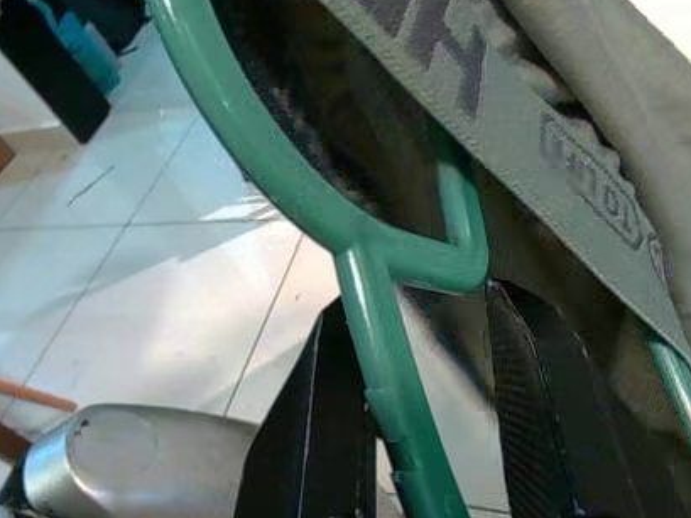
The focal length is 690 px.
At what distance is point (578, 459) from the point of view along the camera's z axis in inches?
2.76

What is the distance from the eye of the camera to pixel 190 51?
0.265 feet

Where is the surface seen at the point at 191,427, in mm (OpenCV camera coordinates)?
(-96, 105, 438)

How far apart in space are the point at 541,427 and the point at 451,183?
0.174 ft

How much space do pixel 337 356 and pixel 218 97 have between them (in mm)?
34

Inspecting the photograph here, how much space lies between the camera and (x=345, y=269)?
0.09 meters

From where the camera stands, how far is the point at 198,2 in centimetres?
8.3

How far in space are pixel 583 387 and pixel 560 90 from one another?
0.10 metres

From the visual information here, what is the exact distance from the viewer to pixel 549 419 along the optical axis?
75 millimetres

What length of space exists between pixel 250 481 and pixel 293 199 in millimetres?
32

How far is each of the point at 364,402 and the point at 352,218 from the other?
2.3 cm

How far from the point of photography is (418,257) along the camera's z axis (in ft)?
0.31

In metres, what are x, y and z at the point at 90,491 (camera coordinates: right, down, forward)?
(-0.134, 0.122, 0.372)

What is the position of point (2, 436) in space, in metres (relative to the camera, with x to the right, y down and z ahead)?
(-0.566, 0.291, 1.171)

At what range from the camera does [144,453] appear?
0.40m

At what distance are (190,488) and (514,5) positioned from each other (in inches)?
13.78

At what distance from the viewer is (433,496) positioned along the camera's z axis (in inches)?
3.09

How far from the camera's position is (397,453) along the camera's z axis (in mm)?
80
